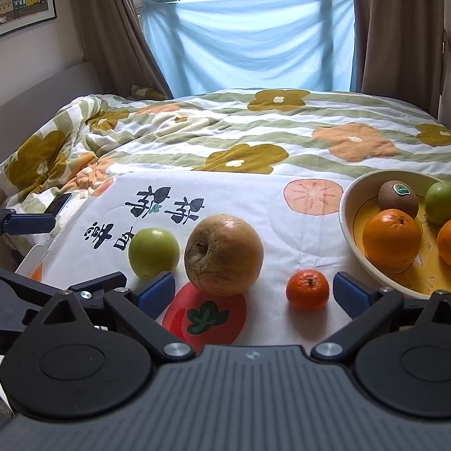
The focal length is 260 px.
Which way would a fan aimed from the green apple at (153, 248) at the kiwi push the air, right or left as seen by the camera?
[A] right [B] left
Answer: A
In a selfie-style mirrored version of this photo, is the green apple at (153, 248) on the right side?
[A] no [B] yes
Answer: B
Which side edge of the frame is the kiwi closest to: right or left?
[A] left [B] right
Answer: B
